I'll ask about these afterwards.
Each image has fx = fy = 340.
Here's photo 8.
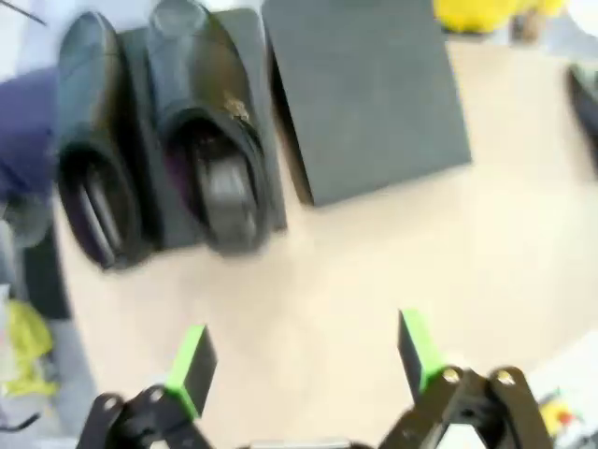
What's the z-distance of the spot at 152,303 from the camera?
around 15.2 inches

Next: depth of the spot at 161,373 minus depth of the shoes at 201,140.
around 5.6 inches

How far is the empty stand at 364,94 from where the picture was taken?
around 13.4 inches

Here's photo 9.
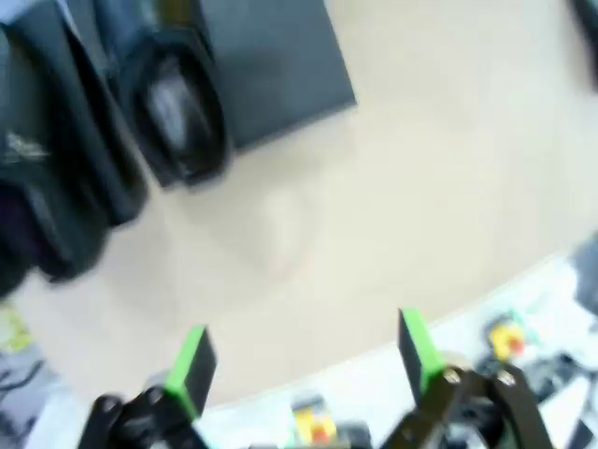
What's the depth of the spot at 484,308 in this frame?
around 27.6 inches

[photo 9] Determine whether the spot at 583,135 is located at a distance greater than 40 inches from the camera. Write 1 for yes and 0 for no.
0

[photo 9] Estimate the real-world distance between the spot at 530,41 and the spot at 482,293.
around 16.9 inches

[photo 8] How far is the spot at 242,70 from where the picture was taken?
around 11.5 inches

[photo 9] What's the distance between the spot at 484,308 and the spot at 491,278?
around 9.7 inches

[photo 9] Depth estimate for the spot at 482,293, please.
around 20.1 inches

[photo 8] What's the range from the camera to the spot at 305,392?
around 16.0 inches

